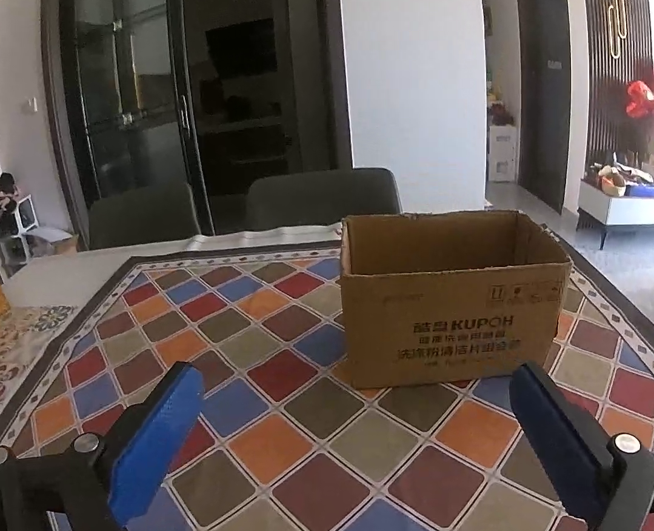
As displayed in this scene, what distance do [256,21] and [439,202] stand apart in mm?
1319

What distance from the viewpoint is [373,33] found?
1284mm

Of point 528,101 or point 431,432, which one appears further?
point 528,101

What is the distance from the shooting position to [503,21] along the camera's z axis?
9.601 feet

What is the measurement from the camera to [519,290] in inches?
12.87

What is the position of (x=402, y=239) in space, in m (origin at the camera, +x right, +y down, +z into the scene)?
(0.096, -0.033, 0.468)

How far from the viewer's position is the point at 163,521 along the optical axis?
0.868 ft

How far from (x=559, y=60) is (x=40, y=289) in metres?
3.525

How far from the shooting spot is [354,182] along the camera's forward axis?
0.885 m

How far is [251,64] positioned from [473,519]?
212.7cm

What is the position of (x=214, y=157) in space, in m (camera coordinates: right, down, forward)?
(-0.708, -0.665, 2.191)

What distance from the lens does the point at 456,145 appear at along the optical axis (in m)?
1.494

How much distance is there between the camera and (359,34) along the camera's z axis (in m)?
1.290

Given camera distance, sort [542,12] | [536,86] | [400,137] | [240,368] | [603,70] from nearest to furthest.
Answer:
[240,368] < [400,137] < [603,70] < [542,12] < [536,86]

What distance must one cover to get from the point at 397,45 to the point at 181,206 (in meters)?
1.049

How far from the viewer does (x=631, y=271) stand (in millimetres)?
1766

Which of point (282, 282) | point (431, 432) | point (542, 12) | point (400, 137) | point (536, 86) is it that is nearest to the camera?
point (431, 432)

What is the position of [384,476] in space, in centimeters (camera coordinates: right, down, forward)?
(5.0, 19.5, 30.3)

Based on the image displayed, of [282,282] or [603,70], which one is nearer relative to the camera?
[282,282]

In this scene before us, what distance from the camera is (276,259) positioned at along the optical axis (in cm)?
74.0

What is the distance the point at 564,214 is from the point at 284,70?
94.98 inches

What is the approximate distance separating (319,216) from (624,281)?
1959mm

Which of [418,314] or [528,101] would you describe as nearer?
[418,314]
